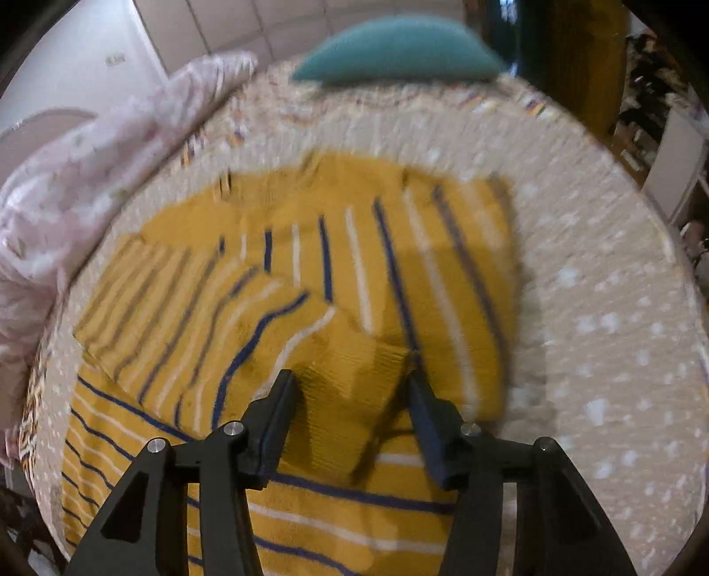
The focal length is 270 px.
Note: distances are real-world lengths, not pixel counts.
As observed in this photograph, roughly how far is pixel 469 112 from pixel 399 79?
21.1 cm

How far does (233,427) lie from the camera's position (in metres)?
0.075

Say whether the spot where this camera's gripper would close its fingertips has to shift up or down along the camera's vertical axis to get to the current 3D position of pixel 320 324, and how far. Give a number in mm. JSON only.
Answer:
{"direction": "up", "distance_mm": 27}

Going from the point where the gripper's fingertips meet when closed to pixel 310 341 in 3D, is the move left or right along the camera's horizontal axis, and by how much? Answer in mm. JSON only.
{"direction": "left", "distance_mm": 20}

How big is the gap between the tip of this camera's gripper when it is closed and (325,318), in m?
0.033

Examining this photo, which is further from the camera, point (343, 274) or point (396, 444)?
point (343, 274)

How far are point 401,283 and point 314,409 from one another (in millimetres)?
76

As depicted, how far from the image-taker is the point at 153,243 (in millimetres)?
253

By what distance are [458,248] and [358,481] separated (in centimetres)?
12.9

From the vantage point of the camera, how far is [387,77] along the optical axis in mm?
384

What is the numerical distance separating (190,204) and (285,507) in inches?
12.55

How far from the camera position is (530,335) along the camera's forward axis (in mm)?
133

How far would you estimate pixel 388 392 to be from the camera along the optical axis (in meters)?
0.106

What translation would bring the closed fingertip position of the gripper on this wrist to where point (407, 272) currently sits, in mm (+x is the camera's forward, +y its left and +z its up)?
(14, -29, 54)

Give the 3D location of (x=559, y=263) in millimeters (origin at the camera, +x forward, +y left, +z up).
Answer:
(149, -147, 29)

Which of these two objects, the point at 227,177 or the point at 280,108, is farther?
the point at 280,108

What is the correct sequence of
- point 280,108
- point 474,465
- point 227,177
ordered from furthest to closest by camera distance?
point 280,108
point 227,177
point 474,465

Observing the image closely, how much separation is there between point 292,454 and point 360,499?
0.120 feet

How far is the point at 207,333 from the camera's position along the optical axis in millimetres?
148

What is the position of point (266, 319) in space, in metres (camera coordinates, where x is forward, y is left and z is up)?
(0.138, 0.044, -0.008)

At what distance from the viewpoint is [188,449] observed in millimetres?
66

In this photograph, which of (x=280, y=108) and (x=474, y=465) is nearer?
(x=474, y=465)

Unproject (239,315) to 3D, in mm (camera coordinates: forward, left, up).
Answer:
(145, 63, -6)

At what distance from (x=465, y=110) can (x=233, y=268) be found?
364mm

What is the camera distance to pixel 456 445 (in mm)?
70

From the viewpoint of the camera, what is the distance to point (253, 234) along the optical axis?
0.199 meters

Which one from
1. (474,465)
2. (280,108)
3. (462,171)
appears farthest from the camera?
(280,108)
